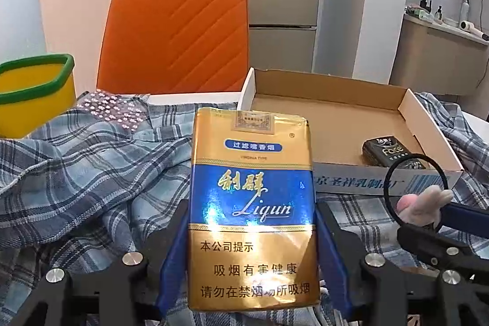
Q: Does the cardboard box seen at x=344, y=111 appear somewhere other than left of the photo's centre?
A: Yes
Q: Would shoving the cardboard box seen at x=344, y=111 rightward bring it closer to the middle of the picture?
A: No
